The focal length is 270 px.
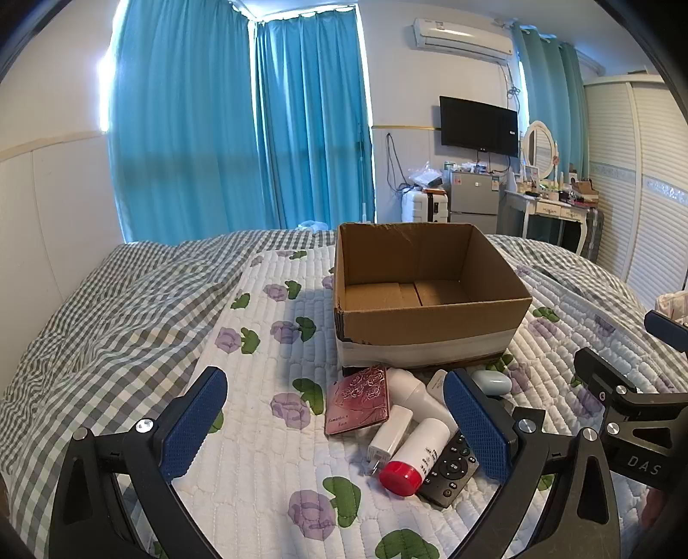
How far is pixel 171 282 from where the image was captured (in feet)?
1.35

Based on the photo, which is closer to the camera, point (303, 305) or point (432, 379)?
point (432, 379)

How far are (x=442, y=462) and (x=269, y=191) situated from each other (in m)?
2.29

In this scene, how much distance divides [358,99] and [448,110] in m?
0.75

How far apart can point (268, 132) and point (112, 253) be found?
179.3 centimetres

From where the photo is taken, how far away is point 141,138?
75.7 cm

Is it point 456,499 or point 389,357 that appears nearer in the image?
point 456,499

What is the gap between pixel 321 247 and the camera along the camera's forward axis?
561 millimetres

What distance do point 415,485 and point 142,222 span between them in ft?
4.01

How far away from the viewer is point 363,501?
16.7 centimetres

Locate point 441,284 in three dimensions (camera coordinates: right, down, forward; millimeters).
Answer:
(182, -16, 422)

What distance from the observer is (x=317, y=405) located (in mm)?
265

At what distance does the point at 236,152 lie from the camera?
157.4cm

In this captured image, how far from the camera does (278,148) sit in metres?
2.00

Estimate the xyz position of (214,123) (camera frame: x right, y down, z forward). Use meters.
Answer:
(-0.730, -1.043, 1.254)

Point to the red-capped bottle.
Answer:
(415, 456)

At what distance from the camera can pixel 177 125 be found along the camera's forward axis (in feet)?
3.13

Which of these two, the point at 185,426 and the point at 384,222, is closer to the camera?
the point at 185,426
